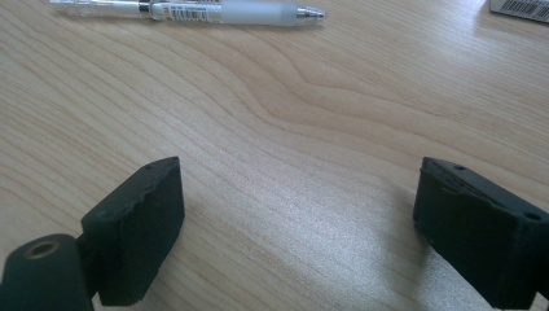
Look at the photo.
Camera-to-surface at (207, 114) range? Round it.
Roughly 5 inches.
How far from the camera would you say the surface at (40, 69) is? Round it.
Roughly 5 inches.
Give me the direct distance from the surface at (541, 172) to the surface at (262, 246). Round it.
Roughly 4 inches.
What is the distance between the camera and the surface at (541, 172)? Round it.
Roughly 4 inches.
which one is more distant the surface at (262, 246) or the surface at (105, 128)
The surface at (105, 128).
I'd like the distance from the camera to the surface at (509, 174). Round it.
Roughly 4 inches.
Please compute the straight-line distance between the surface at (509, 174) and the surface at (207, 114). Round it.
Roughly 5 inches.
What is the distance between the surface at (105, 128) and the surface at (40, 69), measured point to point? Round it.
Roughly 2 inches.
